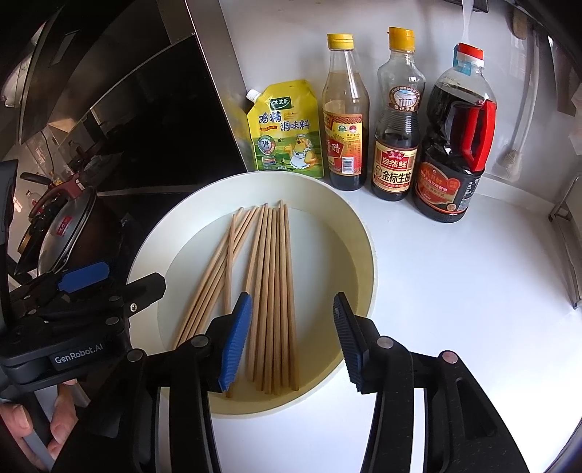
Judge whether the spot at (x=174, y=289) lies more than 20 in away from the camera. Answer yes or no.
no

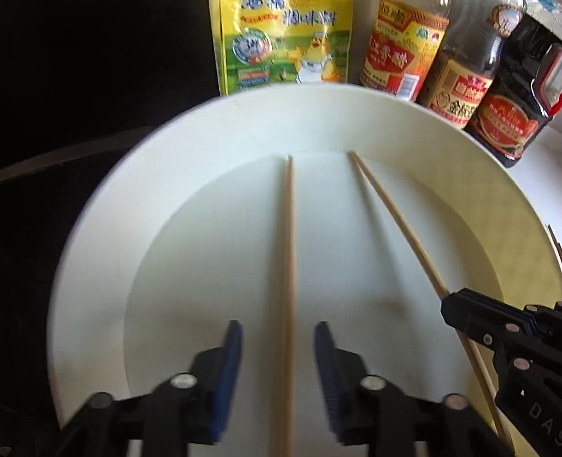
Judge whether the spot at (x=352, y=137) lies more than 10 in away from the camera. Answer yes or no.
no

